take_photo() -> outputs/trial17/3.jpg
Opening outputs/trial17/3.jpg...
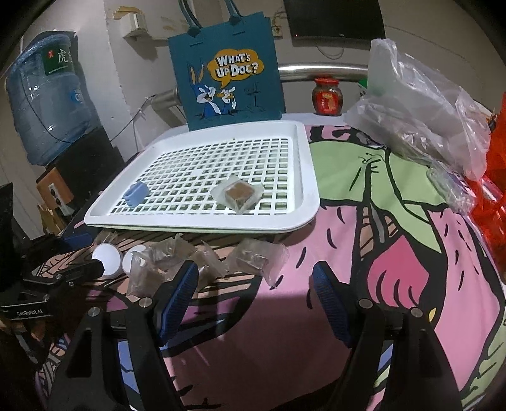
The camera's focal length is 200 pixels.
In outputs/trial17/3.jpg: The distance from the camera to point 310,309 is 12.3 centimetres.
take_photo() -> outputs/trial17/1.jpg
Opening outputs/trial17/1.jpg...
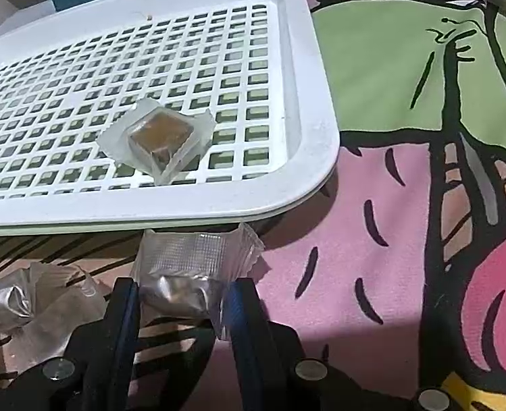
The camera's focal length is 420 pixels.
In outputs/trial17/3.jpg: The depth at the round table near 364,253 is 14.6 centimetres.
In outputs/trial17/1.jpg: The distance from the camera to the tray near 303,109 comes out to 15.9 centimetres.
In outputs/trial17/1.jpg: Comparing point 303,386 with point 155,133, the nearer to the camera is point 303,386.
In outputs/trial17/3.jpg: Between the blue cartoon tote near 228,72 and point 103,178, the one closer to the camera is the blue cartoon tote near 228,72.
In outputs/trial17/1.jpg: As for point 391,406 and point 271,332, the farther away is point 271,332.
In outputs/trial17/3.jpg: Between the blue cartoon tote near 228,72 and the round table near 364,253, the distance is 47.3 centimetres.
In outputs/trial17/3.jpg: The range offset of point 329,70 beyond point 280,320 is 27.8 centimetres.
